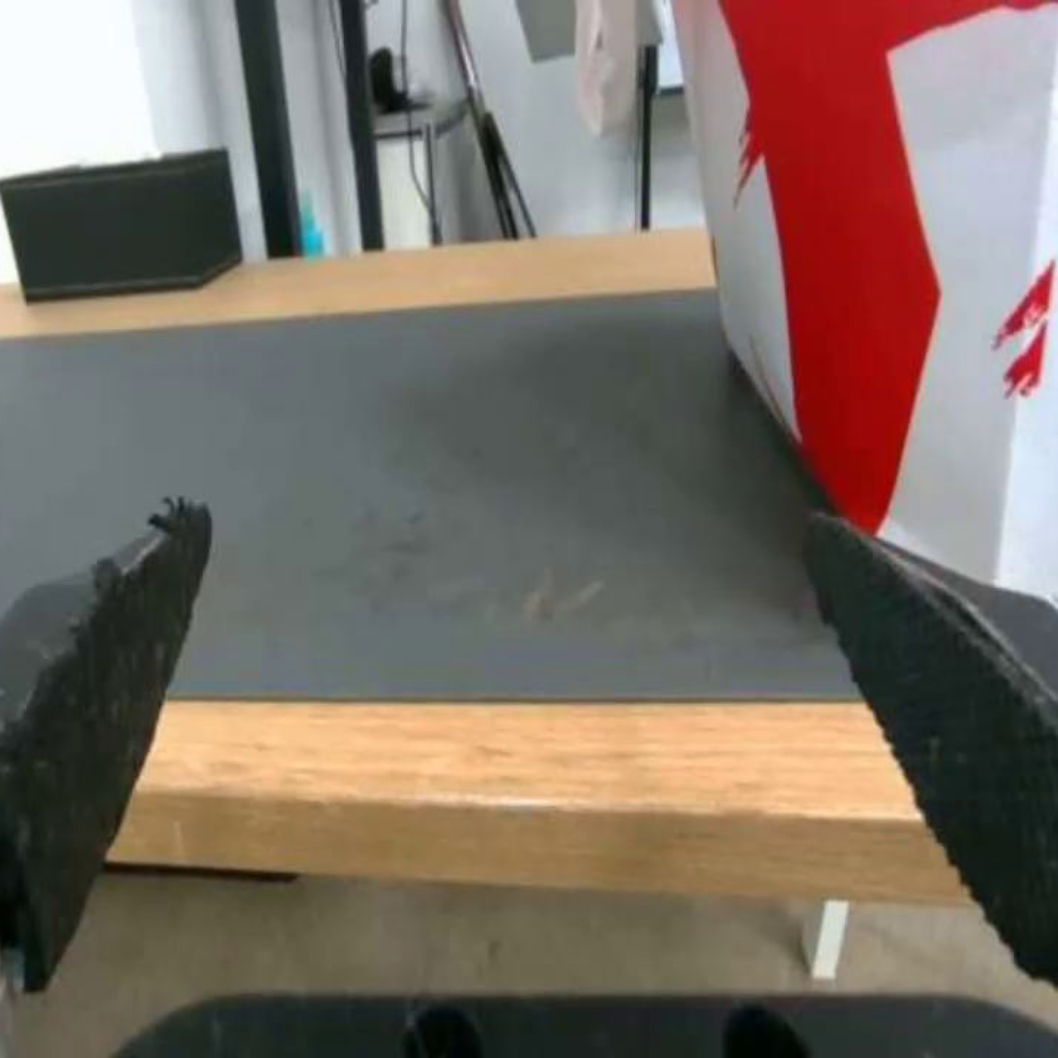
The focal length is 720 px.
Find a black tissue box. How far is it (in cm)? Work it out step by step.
Pixel: (134, 225)
Opposite edges: (11, 241), (235, 214)
Apparent size = sqrt((235 - 11)**2 + (241 - 214)**2) = 226 px
Real size ~ 23.0 cm
Distance = focal length * real size / apparent size = 720 * 23.0 / 226 = 73.3 cm
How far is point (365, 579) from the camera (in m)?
0.283
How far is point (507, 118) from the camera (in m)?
2.867
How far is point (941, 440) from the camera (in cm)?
19.9
